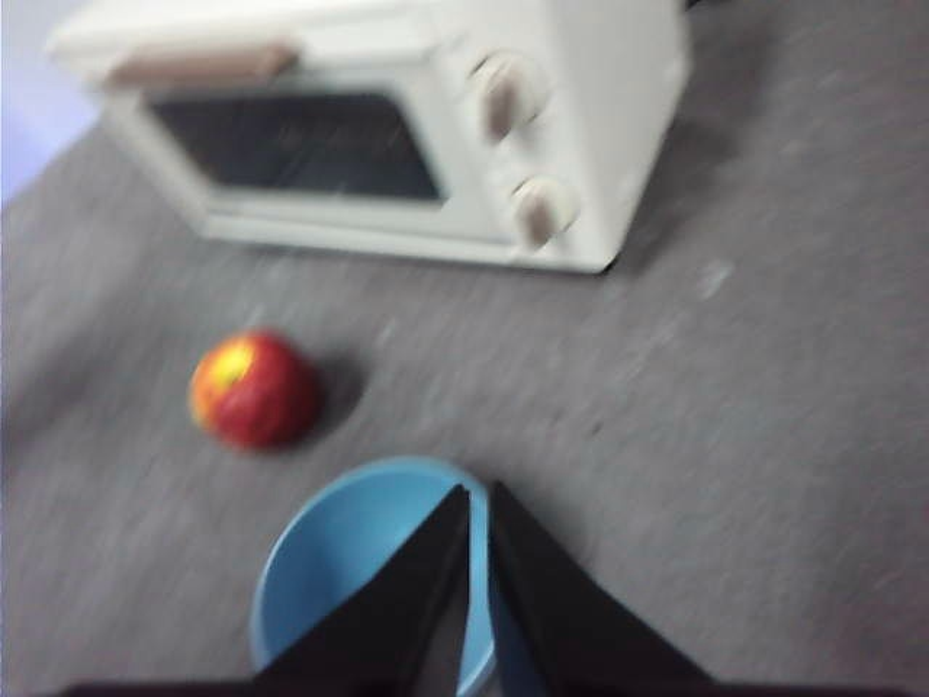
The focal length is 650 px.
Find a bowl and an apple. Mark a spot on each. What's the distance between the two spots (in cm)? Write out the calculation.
Bowl: pixel (350, 529), depth ~ 33.7 cm
Apple: pixel (256, 395), depth ~ 37.7 cm
Gap in the image plane ~ 9.0 cm
Depth gap = 37.7 - 33.7 = 4.0 cm
Distance = sqrt(gap in the image plane**2 + depth gap**2) = sqrt(9.0**2 + 4.0**2) = 9.8 cm
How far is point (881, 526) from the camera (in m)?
0.293
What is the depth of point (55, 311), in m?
0.597
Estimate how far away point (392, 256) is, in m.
0.512
